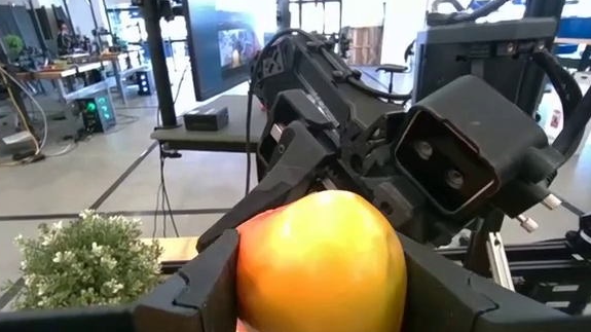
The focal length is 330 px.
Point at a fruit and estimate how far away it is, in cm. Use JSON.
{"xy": [323, 274], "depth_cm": 7.7}
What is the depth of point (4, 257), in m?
2.174
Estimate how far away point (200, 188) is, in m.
2.970
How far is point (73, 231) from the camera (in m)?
0.440
